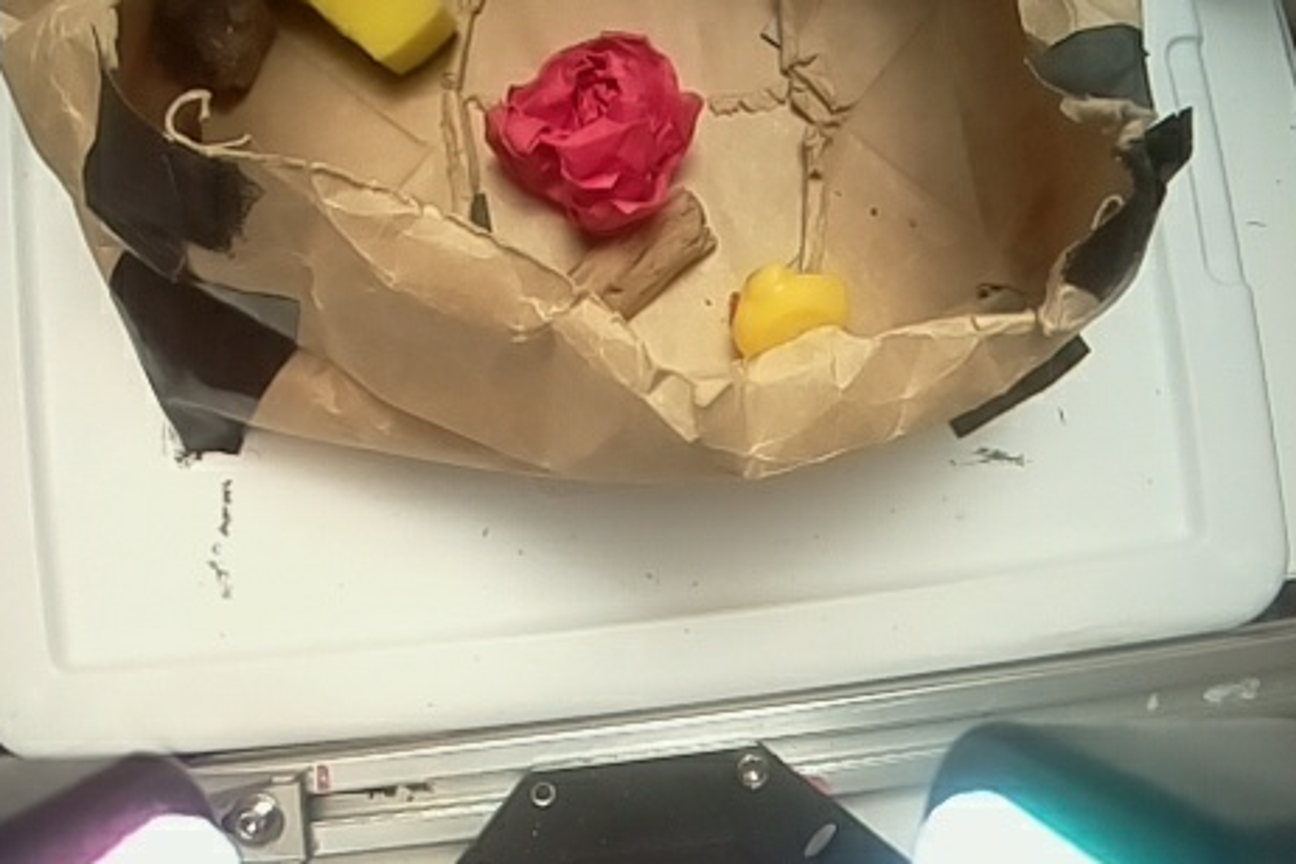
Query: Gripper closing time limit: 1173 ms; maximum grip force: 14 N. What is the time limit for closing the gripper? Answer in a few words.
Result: 1173 ms
Query: What's the distance between the object at x=598, y=127 and the duck at x=784, y=307?
Result: Around 7.2 centimetres.
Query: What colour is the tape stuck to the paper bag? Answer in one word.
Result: Black
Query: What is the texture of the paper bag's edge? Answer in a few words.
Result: Torn, creased and crumpled
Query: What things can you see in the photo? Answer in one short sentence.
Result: A torn brown paper bag holds a crumpled pink paper ball, a piece of wood, a yellow rubber duck, a yellow block and a dark brown lump, on a white plastic surface.
Query: For my lab report, what is the width of the object at x=598, y=127?
Result: Around 5.3 centimetres.
